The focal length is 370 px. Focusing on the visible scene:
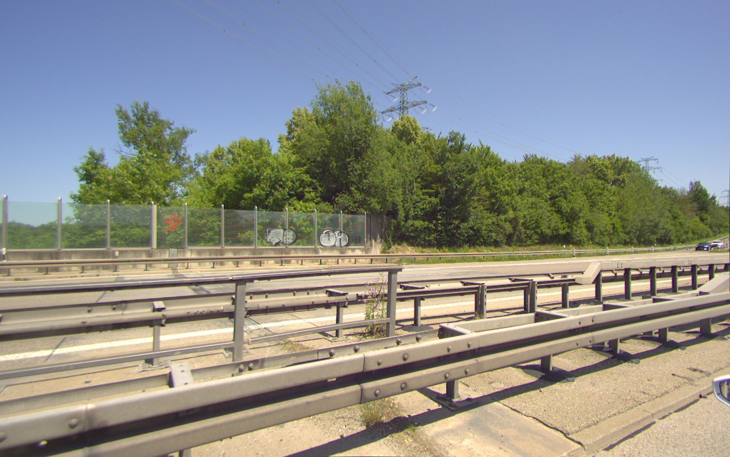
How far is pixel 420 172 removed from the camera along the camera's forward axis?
129 ft

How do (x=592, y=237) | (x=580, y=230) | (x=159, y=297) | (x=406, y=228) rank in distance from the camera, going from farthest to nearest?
(x=592, y=237) → (x=580, y=230) → (x=406, y=228) → (x=159, y=297)

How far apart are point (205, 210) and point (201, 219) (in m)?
1.02

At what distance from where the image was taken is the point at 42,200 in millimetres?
18240

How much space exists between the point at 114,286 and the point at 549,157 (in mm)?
53336

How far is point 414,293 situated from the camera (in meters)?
5.56

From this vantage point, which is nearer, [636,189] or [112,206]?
[112,206]

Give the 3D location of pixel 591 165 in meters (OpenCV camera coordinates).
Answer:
(47.20, -13.27, 79.02)

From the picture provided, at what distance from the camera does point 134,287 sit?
11851 millimetres

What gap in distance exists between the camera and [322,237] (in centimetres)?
2602

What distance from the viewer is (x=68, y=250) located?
18671 mm

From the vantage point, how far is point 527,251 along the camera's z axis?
3736 cm

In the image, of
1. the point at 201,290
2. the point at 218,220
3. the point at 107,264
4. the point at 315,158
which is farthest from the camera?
the point at 315,158

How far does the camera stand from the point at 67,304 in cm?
857

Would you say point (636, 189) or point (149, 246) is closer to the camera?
point (149, 246)

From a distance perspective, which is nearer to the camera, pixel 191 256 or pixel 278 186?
pixel 191 256

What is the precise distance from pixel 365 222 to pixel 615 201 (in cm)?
6371

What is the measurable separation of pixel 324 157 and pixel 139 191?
515 inches

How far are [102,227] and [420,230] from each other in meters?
24.2

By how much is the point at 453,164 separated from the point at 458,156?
911mm

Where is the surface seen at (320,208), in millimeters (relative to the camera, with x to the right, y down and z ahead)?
(-3559, -1636, 28305)

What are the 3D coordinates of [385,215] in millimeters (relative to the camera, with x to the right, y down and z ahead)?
(1606, -1368, 33611)

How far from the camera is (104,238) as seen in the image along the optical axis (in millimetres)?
19504
